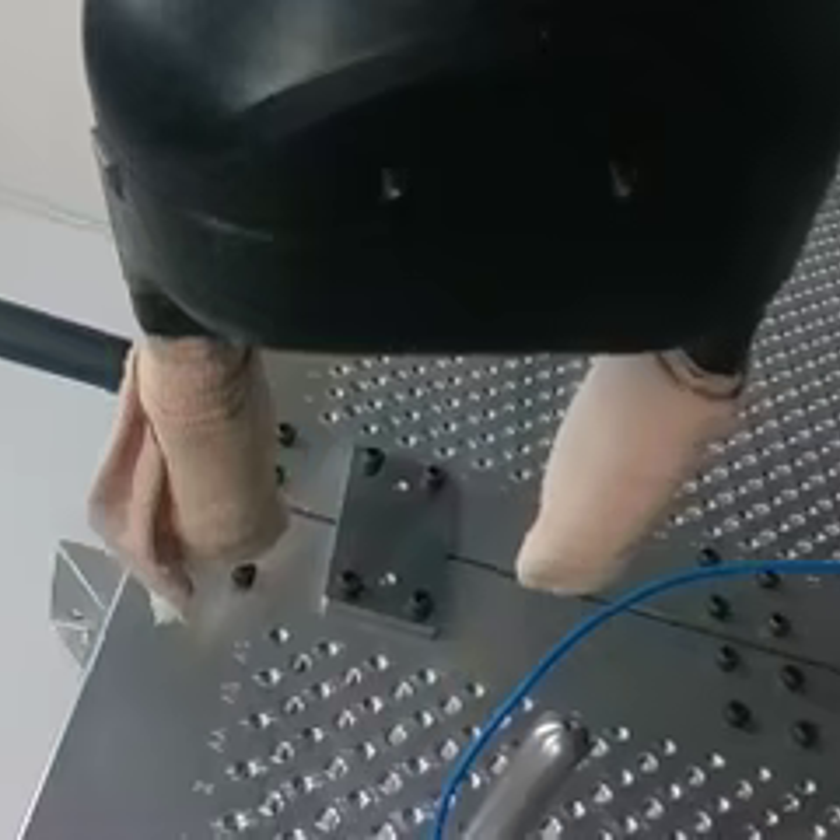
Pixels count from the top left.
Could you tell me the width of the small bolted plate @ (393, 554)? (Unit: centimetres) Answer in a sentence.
The small bolted plate @ (393, 554) is roughly 5.6 cm across.
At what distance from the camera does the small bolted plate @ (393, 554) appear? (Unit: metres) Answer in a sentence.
The small bolted plate @ (393, 554) is at a depth of 0.453 m.
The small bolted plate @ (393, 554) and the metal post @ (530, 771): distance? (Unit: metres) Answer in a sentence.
The estimated distance from the metal post @ (530, 771) to the small bolted plate @ (393, 554) is 0.237 m.
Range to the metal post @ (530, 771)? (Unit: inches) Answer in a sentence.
The metal post @ (530, 771) is at a depth of 8.5 in.
